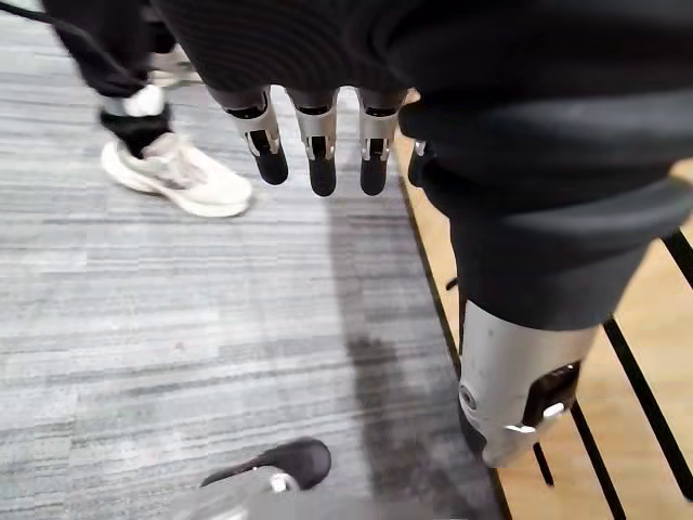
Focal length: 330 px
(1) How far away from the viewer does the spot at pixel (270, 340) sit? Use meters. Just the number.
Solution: 0.567
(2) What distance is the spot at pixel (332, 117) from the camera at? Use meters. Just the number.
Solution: 0.143
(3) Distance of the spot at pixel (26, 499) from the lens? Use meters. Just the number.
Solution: 0.412
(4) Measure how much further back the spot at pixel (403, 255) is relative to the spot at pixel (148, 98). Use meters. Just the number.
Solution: 0.218
